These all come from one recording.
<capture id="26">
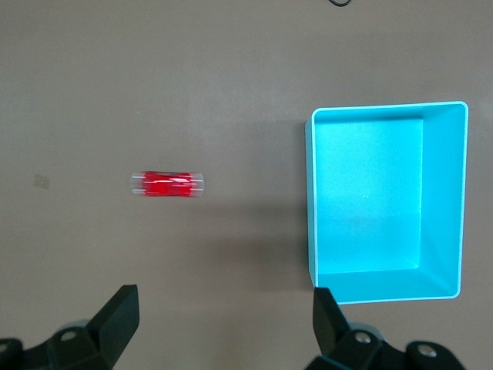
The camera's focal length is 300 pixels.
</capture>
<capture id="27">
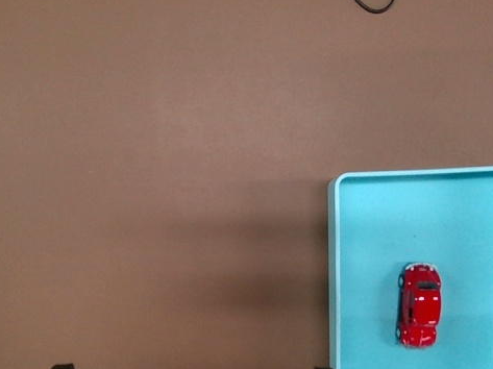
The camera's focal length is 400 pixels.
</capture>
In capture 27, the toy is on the right.
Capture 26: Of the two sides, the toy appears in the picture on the left.
